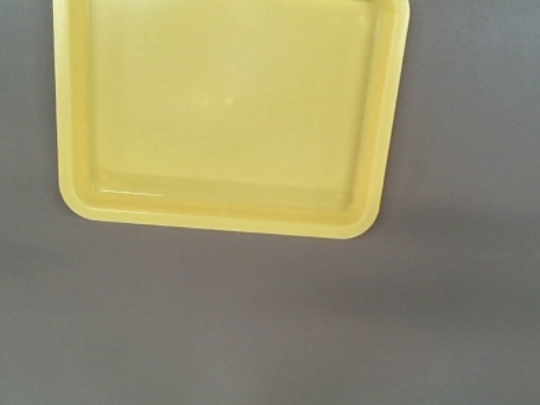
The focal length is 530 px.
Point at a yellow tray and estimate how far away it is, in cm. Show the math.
Location: (230, 89)
Endpoints: (55, 76), (395, 107)
Size in pixels = √((395 − 55)² + (107 − 76)²) = 341 px
Physical size ≈ 33.4 cm
Distance = focal length × physical size / size in pixels = 530 × 33.4 / 341 = 51.9 cm
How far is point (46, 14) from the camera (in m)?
0.51
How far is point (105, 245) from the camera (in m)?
0.59
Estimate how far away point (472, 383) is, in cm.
66.8
